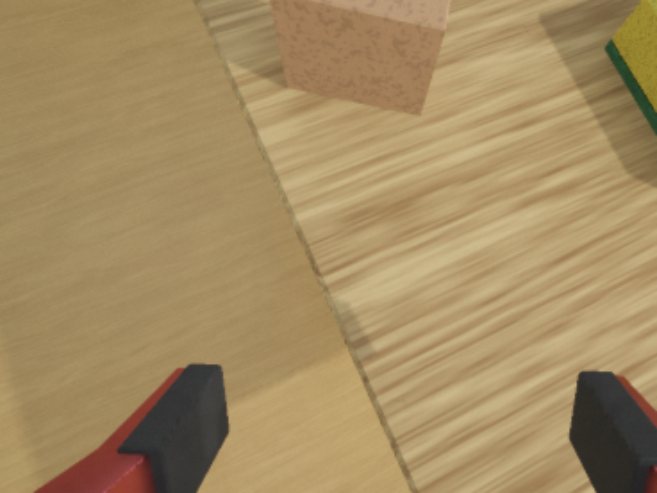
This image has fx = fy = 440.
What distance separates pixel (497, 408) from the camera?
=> 16.6 cm
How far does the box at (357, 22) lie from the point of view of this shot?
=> 15.7 cm
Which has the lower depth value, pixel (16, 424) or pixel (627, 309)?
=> Pixel (627, 309)
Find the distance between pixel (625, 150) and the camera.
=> 19.3 cm
